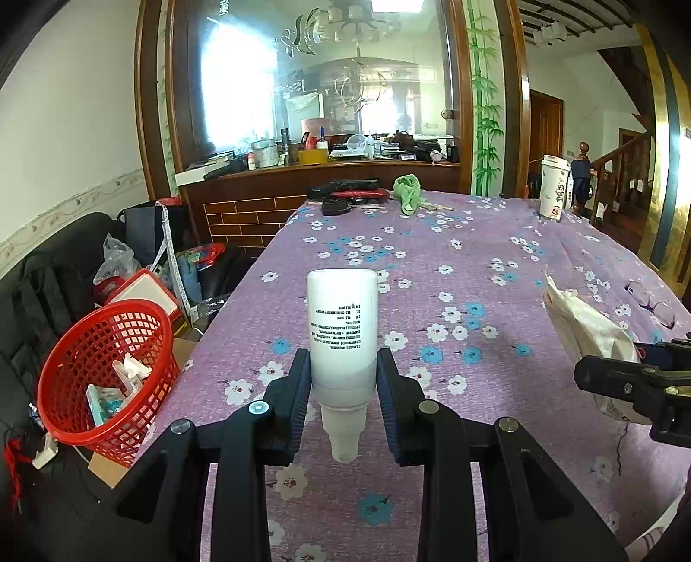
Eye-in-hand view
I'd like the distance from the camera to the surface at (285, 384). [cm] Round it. 9 cm.
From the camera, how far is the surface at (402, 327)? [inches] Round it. 10 in.
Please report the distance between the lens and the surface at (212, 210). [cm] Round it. 106 cm.
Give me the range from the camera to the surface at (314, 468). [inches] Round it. 6 in.
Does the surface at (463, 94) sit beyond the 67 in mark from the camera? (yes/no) No.
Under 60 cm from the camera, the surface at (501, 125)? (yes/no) No.
